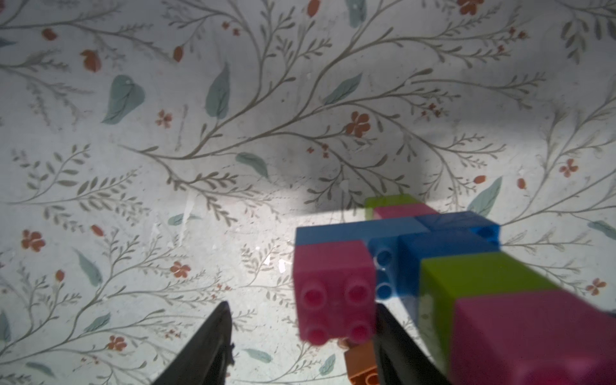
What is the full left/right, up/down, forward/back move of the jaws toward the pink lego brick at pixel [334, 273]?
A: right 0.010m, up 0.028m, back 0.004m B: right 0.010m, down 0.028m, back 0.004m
A: right 0.010m, up 0.028m, back 0.004m

